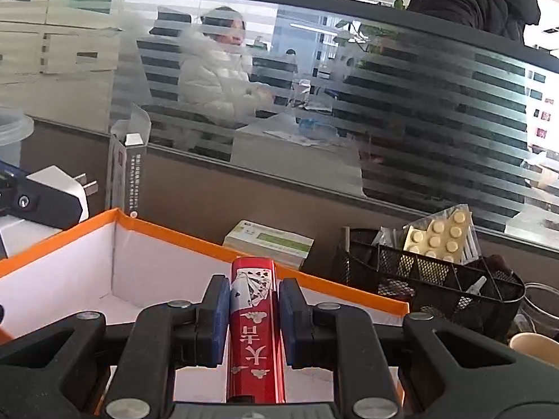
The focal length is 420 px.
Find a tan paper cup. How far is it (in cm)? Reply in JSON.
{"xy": [542, 348], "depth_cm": 29.2}
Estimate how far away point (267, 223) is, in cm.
51.3
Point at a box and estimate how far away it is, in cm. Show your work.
Position in the image: (252, 239)
Opposite edges: (230, 231), (308, 255)
Apparent size = sqrt((308 - 230)^2 + (255 - 231)^2) = 82 px
Real size ≈ 9.3 cm
Distance = focal length * real size / apparent size = 420 * 9.3 / 82 = 47.6 cm
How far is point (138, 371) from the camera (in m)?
0.066
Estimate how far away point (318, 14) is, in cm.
44.1
